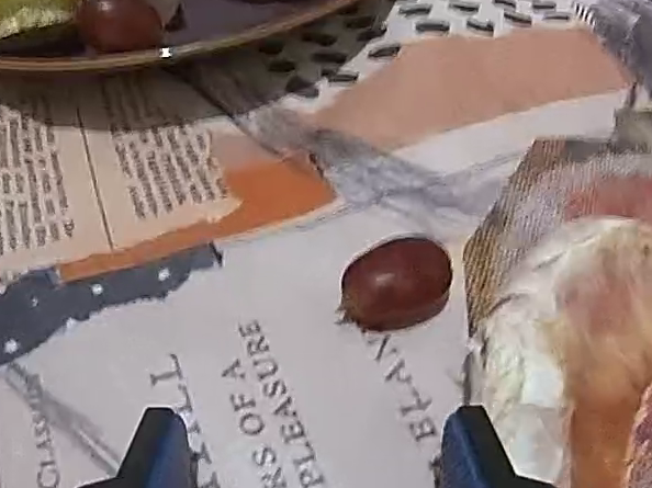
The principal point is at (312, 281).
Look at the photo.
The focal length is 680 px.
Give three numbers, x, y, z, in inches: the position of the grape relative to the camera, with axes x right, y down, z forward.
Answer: (0.7, 0.2, 6.0)
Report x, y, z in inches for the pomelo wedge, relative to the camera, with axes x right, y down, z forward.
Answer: (2.2, 0.7, 5.4)
